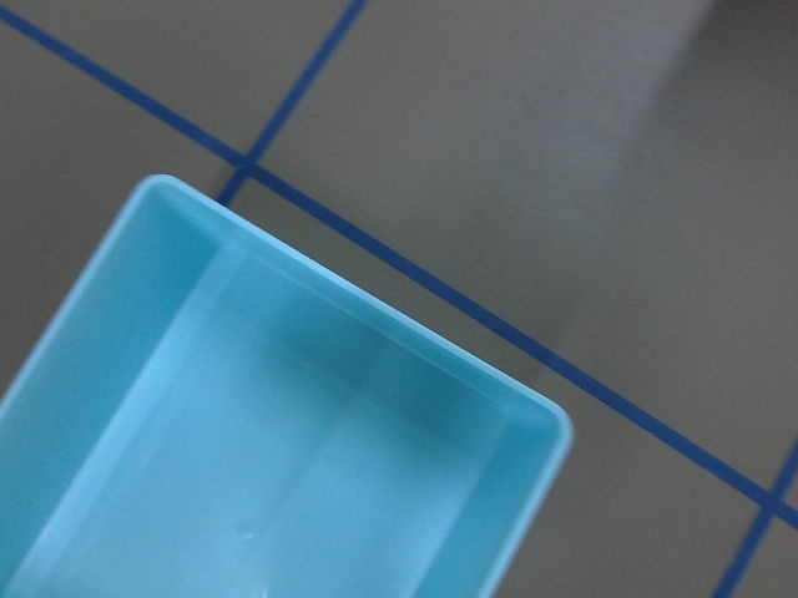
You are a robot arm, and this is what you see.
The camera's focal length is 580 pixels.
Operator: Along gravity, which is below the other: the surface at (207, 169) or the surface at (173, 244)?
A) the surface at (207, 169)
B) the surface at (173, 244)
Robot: A
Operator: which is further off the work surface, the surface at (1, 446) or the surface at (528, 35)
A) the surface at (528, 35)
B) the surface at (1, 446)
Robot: B
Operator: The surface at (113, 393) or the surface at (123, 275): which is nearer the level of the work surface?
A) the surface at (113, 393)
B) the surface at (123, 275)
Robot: A
